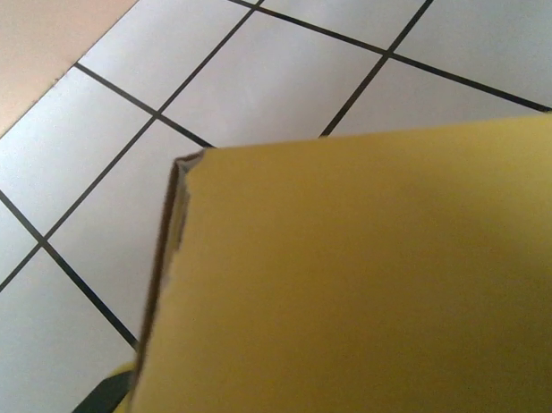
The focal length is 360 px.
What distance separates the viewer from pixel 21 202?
0.714 ft

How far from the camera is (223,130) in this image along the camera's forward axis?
20.2 centimetres

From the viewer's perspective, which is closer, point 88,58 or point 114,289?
point 114,289

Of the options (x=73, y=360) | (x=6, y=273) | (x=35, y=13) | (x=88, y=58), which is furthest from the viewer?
(x=88, y=58)

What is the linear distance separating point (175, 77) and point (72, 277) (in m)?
0.14

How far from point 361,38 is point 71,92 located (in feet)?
0.66

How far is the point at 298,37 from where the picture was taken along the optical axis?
0.22 m

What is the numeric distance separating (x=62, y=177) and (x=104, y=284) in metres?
0.08

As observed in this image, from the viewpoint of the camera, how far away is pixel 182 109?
216mm

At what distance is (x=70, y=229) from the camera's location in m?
0.20

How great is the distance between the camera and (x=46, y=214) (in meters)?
0.21

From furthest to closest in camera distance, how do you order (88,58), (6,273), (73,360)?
(88,58), (6,273), (73,360)

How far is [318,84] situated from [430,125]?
0.07 meters

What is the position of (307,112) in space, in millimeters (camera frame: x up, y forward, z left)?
(52, 194, -17)

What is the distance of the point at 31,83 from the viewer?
243 mm

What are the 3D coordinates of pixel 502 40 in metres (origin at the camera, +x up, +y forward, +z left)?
(0.086, 0.183, -0.117)

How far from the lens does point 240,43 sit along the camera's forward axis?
0.745 feet

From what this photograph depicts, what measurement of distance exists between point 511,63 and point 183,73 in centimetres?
18.6

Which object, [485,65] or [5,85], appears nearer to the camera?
[485,65]

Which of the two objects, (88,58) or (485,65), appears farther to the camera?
(88,58)

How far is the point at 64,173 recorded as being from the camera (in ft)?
0.72

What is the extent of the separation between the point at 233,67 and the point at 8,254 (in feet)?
0.57

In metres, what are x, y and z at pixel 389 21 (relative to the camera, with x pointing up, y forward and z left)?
(0.108, 0.205, -0.066)
